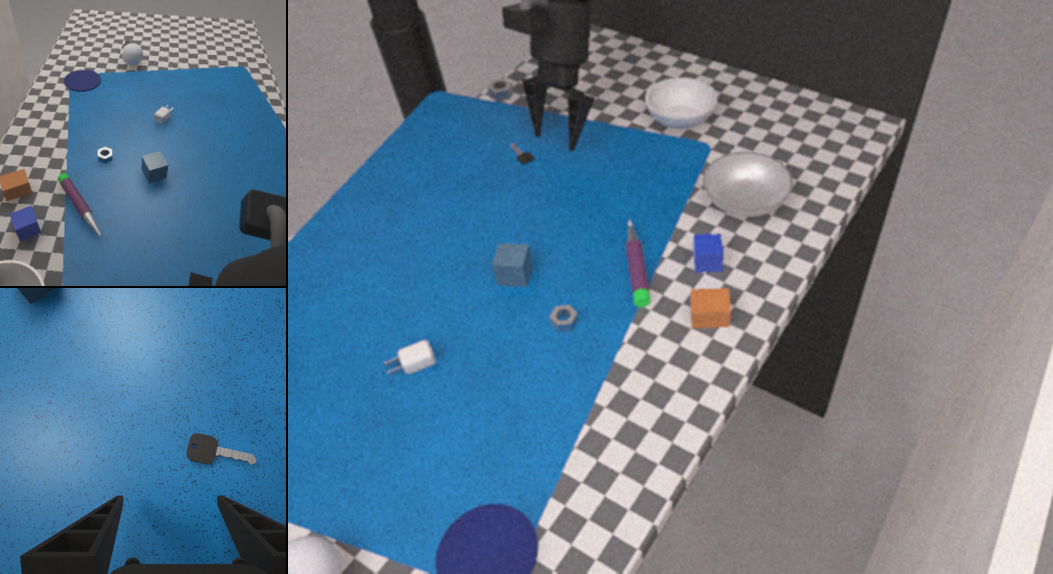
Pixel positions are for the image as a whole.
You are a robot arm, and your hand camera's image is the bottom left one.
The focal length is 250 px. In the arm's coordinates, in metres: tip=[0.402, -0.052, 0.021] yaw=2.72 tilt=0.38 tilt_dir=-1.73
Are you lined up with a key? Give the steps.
Key: pixel (212, 450)
Spot straight below the gripper: (171, 498)
Gap right in the picture ≈ 0.030 m
Gap up in the picture ≈ 0.034 m
Picture right, in the arm's axes = (cos(yaw), sin(yaw)) = (cos(2.72), sin(2.72)) = (-0.912, 0.409)
Picture up, in the arm's axes = (-sin(yaw), cos(yaw)) = (-0.409, -0.912)
Move = gap right * picture right + gap up * picture up = 0.030 * (-0.912, 0.409) + 0.034 * (-0.409, -0.912) = (-0.041, -0.019) m
Goal = tip + move = (0.402, -0.052) + (-0.041, -0.019) = (0.361, -0.071) m
Length of the move = sqrt((-0.041)^2 + (-0.019)^2) = 0.045 m
Lined up (within 0.02 m)? 0.045 >= 0.02, so no
